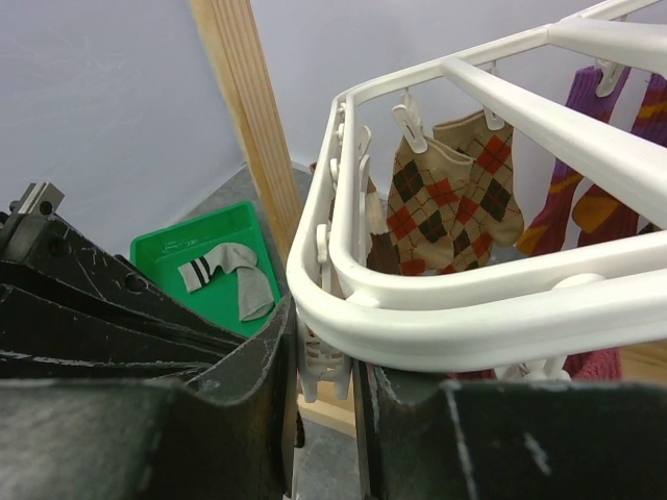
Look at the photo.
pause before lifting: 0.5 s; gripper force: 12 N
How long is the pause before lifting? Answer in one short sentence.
The pause before lifting is 0.5 s.
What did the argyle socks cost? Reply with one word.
Unknown
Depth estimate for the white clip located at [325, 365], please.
In camera coordinates, the white clip located at [325, 365] has a depth of 125 mm.
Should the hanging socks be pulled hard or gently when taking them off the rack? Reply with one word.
Gently
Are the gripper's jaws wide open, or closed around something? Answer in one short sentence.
The jaws look closed around a white plastic piece on the rack.
